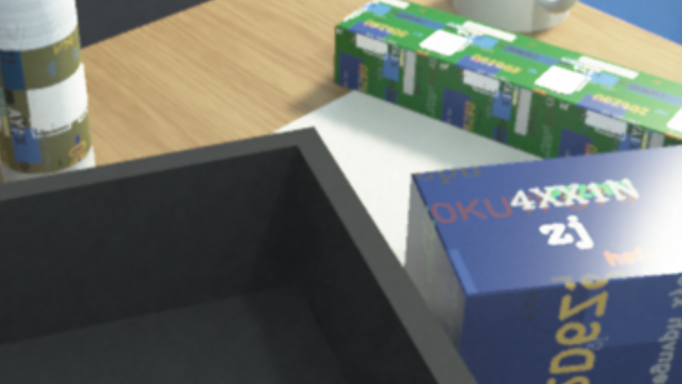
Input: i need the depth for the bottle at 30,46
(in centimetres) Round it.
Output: 49 centimeters.
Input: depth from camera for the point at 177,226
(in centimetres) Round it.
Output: 45 centimeters.
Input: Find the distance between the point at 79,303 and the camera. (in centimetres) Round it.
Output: 45 centimeters.
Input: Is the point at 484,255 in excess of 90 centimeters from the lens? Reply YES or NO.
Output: NO.
